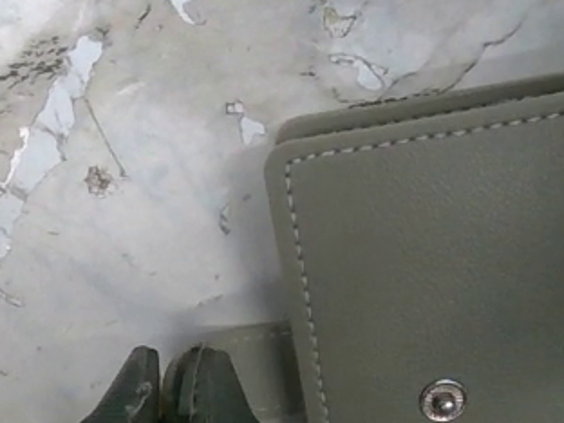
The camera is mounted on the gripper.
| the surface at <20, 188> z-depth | 14.9 centimeters |
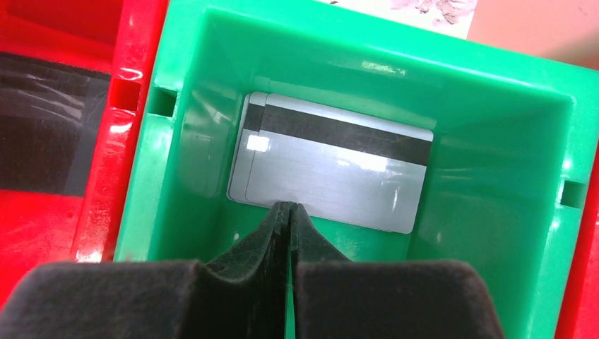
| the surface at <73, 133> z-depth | 15.0 centimeters |
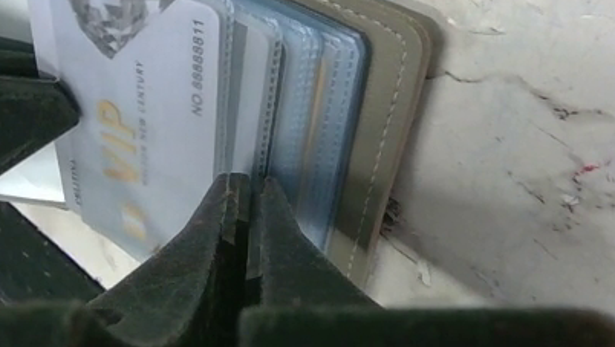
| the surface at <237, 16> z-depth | 13.1 centimeters |
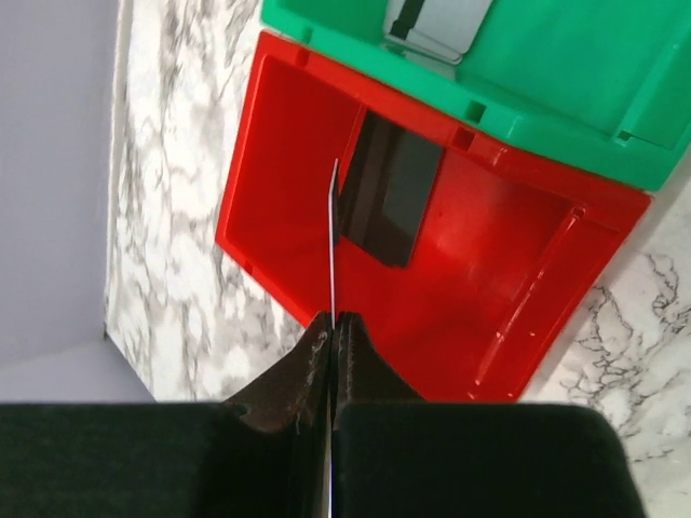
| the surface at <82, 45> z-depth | 47.7 centimeters |
